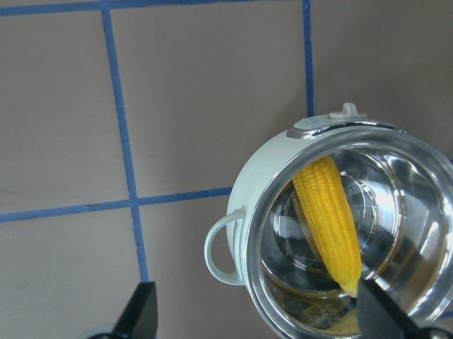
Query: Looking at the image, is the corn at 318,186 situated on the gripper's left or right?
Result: right
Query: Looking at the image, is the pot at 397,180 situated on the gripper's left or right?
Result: right
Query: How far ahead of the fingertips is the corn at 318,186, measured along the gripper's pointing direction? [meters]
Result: 0.188 m
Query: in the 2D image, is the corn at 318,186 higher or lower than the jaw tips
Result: higher
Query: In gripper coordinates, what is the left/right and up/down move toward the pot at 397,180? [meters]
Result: right: 0.188 m; up: 0.022 m
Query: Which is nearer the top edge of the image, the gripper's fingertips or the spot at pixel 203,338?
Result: the gripper's fingertips
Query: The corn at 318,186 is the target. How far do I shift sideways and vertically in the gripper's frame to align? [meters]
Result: right: 0.083 m; up: 0.021 m
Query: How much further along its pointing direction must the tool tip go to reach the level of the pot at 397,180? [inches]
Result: 9.1 in
